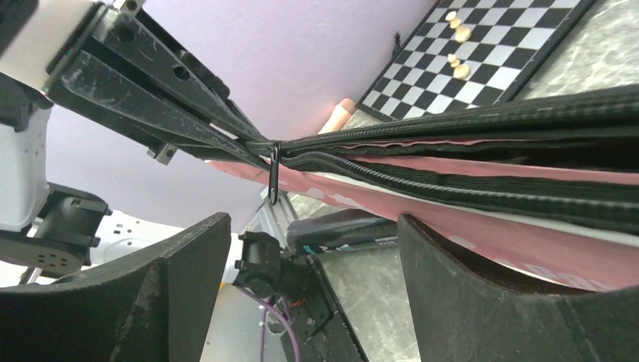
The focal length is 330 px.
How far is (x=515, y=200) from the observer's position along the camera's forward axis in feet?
0.28

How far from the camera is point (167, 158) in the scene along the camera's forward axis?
250 millimetres

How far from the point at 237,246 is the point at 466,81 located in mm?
447

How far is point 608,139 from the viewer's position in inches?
2.86

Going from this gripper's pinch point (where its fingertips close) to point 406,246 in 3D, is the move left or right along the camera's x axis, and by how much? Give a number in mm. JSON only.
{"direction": "right", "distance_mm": 38}

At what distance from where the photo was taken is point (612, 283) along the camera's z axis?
3.86 inches

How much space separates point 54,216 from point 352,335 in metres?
0.43

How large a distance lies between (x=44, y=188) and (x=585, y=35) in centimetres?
71.8

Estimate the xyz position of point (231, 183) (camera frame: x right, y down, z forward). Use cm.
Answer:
(-22.4, 1.0, 78.0)

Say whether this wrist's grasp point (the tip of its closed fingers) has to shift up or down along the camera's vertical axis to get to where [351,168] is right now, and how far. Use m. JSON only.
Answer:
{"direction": "up", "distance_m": 0.023}

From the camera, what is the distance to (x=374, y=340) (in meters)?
0.45

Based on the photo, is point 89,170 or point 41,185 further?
point 89,170

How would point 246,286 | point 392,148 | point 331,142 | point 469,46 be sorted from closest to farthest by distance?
point 392,148, point 331,142, point 246,286, point 469,46

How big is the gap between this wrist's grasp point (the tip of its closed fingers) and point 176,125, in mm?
110

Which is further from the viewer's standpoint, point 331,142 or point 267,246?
point 267,246

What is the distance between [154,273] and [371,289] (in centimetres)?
44.8

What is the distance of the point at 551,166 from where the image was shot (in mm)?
88

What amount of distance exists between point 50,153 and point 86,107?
22.63 inches

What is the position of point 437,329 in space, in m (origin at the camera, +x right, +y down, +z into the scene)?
(0.033, 0.044, 0.095)

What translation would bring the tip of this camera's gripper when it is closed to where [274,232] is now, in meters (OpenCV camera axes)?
(-0.110, 0.102, 0.593)

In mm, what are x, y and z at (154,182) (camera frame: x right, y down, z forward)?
(-372, 7, 709)

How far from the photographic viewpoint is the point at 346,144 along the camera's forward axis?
0.14 metres

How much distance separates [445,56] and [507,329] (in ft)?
2.01

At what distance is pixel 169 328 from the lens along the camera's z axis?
9.2 cm

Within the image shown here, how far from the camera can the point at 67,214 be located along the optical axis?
0.41 m

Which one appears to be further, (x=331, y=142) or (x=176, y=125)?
(x=176, y=125)

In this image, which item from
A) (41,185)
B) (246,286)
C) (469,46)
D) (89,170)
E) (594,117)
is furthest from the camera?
(89,170)
